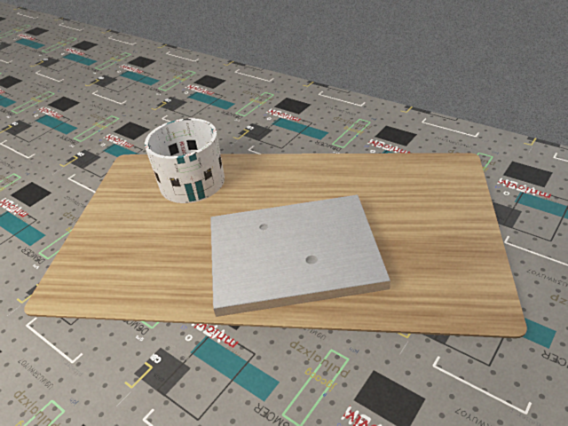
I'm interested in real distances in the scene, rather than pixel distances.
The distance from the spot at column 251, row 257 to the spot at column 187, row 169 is 13.2 centimetres.
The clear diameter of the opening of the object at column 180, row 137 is 7.4 centimetres.
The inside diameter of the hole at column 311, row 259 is 1.2 centimetres.
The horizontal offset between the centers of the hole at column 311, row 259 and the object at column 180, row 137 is 20.6 centimetres.
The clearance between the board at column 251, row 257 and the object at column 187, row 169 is 4.7 centimetres.
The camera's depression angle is 41 degrees.
